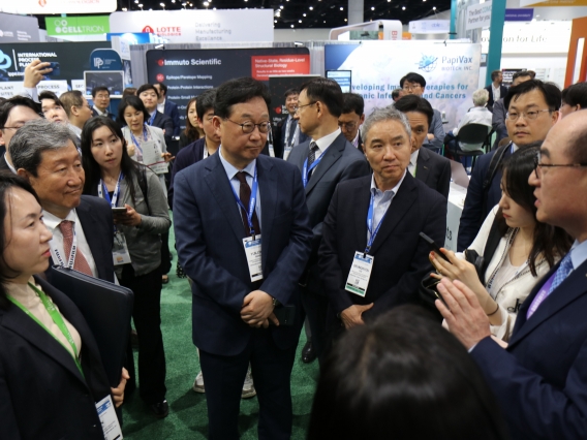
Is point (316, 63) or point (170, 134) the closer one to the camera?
point (170, 134)

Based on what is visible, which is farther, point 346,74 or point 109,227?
point 346,74

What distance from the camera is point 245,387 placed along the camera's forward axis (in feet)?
9.32

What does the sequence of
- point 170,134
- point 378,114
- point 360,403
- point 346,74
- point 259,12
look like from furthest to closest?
point 259,12 → point 346,74 → point 170,134 → point 378,114 → point 360,403

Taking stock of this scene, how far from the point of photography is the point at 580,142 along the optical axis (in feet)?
3.55

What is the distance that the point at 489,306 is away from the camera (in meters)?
1.47

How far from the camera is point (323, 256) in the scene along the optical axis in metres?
2.26

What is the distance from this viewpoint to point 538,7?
1609 centimetres

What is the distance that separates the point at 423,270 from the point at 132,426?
1.88 metres

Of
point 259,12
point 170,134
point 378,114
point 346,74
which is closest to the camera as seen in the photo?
point 378,114

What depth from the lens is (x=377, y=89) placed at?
31.8 feet

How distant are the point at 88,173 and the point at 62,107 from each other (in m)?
1.95

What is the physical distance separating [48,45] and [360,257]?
938 cm

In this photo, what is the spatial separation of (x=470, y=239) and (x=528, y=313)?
155 centimetres

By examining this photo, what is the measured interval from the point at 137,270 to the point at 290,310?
96cm

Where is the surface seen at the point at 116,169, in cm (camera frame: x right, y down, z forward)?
(-98, -28, 244)

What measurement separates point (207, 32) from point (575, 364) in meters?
15.1

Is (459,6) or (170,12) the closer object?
(459,6)

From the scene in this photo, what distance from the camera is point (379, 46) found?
9.47 meters

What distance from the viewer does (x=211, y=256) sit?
74.4 inches

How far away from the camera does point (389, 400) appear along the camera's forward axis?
19.9 inches

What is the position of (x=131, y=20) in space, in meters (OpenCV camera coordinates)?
(-5.26, -6.50, 14.39)

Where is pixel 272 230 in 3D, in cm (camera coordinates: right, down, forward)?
(-9, 5, 191)
